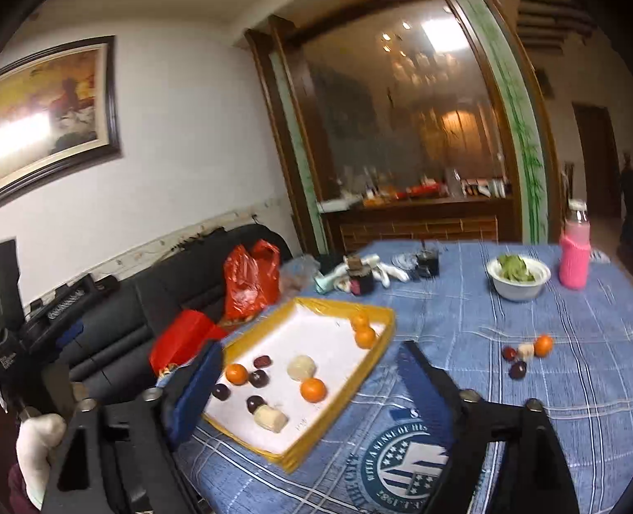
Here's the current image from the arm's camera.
Taking depth into account, the blue checked tablecloth at (458, 310) and the spot at (148, 93) are 74.0 inches apart.
Measured from the camera, the blue checked tablecloth at (458, 310) is 16.4 inches away.
The spot at (377, 165) is more remote from the camera than the spot at (277, 467) by 52.7 inches.
The z-distance from the camera to the spot at (319, 325) is 19.4 inches.
The difference in camera distance, the spot at (181, 95) minus the spot at (499, 130), is 11.9 inches.
Along the camera's viewing axis, the spot at (148, 93) is 43.1 inches out.
The estimated depth of the spot at (257, 78) from the camera is 68.8 inches.
The spot at (181, 95) and the spot at (319, 325) sit about 68.1 inches from each other.
